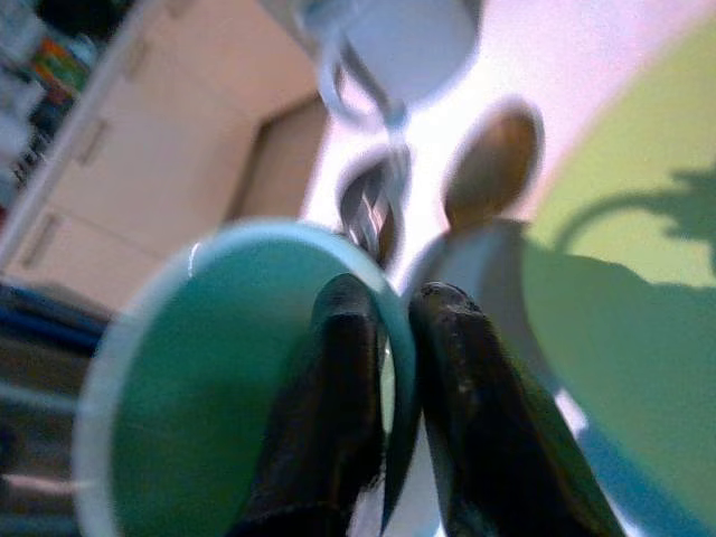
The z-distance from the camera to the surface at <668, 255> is 15 centimeters.
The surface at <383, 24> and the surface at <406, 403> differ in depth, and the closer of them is the surface at <406, 403>.
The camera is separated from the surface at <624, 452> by 13 centimeters.
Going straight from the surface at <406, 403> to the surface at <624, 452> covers 9 centimeters.
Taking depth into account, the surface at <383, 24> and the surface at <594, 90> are 11 centimeters apart.
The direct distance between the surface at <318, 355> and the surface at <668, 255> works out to 14 centimeters.
